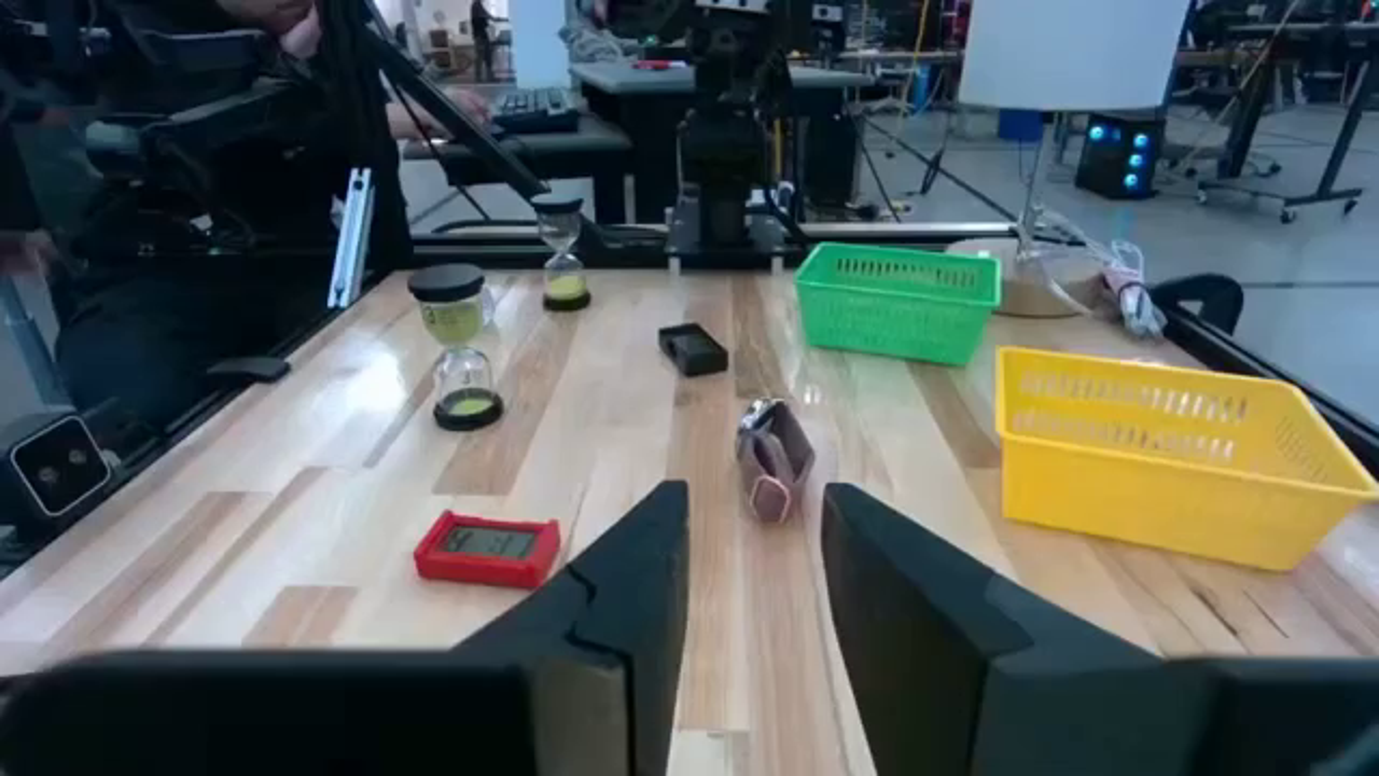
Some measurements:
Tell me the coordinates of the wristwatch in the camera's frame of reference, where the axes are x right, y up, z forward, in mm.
(45, -29, 389)
